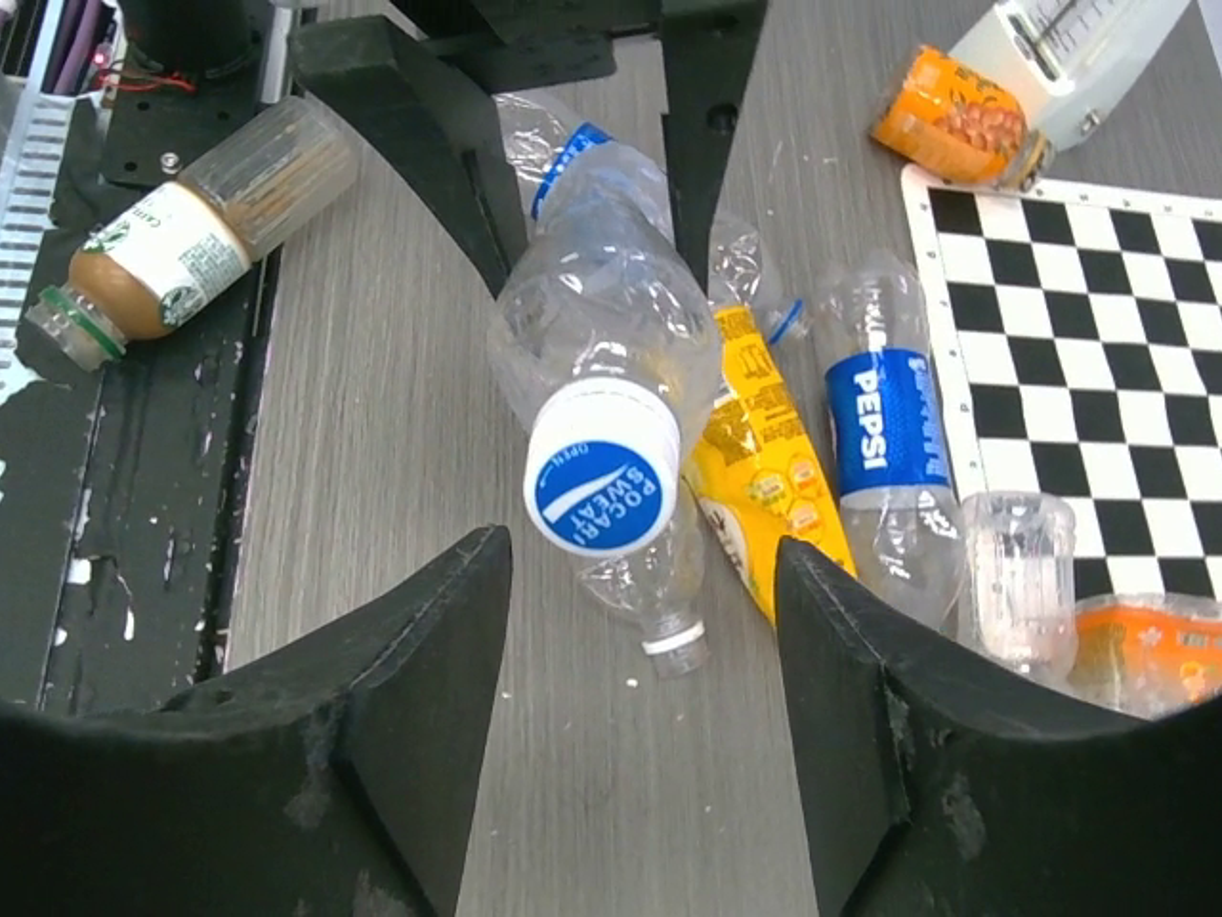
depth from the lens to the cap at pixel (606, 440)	0.152 meters
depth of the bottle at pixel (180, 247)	0.383 meters
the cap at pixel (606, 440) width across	0.028 meters
